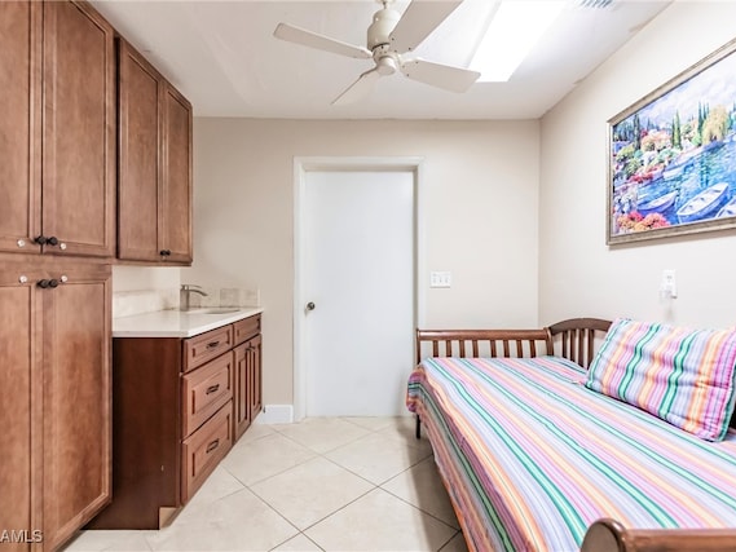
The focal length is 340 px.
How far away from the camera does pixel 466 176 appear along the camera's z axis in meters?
2.72

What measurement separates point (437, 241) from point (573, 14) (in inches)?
59.9

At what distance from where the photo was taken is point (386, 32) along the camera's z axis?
1.33 m

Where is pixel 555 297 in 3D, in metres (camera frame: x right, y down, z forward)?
(1.35, 0.16, 2.47)

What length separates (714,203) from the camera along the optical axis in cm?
130

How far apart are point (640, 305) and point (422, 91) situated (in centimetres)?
176

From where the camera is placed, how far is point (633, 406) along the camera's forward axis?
1449mm

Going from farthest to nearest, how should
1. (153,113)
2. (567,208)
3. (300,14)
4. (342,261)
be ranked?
(342,261) → (567,208) → (153,113) → (300,14)

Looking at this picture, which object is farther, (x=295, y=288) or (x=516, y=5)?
(x=295, y=288)

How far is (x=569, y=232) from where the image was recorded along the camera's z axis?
2.30m

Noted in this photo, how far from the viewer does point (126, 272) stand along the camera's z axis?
212cm

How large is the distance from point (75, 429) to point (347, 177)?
7.37ft

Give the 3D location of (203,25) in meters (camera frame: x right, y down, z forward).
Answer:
(-0.78, -1.19, 1.63)

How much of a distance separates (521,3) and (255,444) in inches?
115

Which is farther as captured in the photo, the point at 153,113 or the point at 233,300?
the point at 233,300

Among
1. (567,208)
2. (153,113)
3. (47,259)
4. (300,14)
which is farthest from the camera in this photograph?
(567,208)

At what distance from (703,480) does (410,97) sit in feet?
7.63

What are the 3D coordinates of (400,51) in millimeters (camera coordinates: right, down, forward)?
(129, -895, 1362)

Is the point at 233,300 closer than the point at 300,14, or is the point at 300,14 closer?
the point at 300,14

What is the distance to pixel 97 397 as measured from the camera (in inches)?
58.8

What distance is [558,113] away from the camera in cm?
243

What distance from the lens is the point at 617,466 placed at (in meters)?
0.99

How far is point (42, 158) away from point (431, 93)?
6.74 feet
